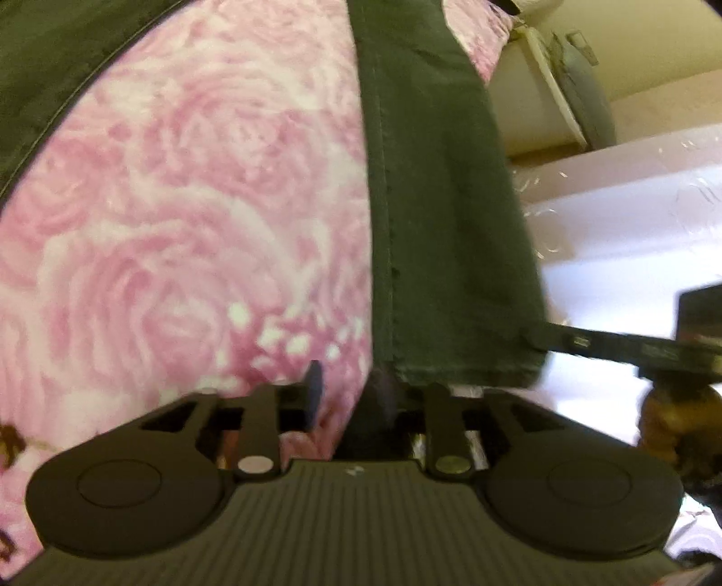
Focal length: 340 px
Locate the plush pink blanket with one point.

(x=190, y=217)

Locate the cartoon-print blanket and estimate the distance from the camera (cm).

I can't spot any cartoon-print blanket.

